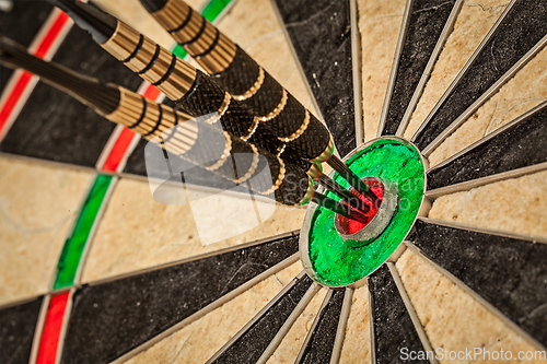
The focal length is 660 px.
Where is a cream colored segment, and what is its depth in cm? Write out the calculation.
Location: (162, 232)
Edge pixels: (94, 238), (302, 216)
Size in pixels = sqrt((302 - 94)**2 + (238 - 216)**2) = 209 px
Actual size ~ 5.3 cm
Depth = focal length * actual size / size in pixels = 660 * 5.3 / 209 = 16.7 cm
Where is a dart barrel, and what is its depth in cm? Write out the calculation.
Location: (212, 149)
Edge pixels: (120, 105), (311, 192)
Size in pixels = sqrt((311 - 120)**2 + (192 - 105)**2) = 210 px
Actual size ~ 3.7 cm
Depth = focal length * actual size / size in pixels = 660 * 3.7 / 210 = 11.6 cm
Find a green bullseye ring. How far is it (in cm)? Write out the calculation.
Location: (377, 251)
Edge pixels: (317, 281), (414, 147)
Size in pixels = sqrt((414 - 317)**2 + (281 - 147)**2) = 165 px
Actual size ~ 3.5 cm
Depth = focal length * actual size / size in pixels = 660 * 3.5 / 165 = 14.0 cm
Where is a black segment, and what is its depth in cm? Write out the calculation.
Location: (160, 300)
Edge pixels: (66, 341), (298, 238)
Size in pixels = sqrt((298 - 66)**2 + (341 - 238)**2) = 254 px
Actual size ~ 6.0 cm
Depth = focal length * actual size / size in pixels = 660 * 6.0 / 254 = 15.6 cm
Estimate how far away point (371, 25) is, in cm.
15.5
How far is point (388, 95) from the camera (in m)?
0.147
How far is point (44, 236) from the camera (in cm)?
17.2
